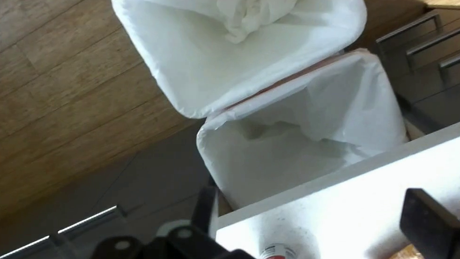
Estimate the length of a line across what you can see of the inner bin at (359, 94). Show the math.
Physical span: about 37.5 cm
Opposite edges: (209, 171), (393, 91)
Apparent span = sqrt((393 - 209)^2 + (171 - 91)^2) = 201 px
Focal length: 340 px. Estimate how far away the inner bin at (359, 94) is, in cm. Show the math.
Distance from the camera = focal length * physical span / apparent span = 340 * 37.5 / 201 = 63.4 cm
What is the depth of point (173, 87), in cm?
63.4
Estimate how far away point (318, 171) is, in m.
0.767
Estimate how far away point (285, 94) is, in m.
0.606
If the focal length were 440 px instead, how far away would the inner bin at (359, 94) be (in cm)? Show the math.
Distance from the camera = focal length * physical span / apparent span = 440 * 37.5 / 201 = 82.1 cm
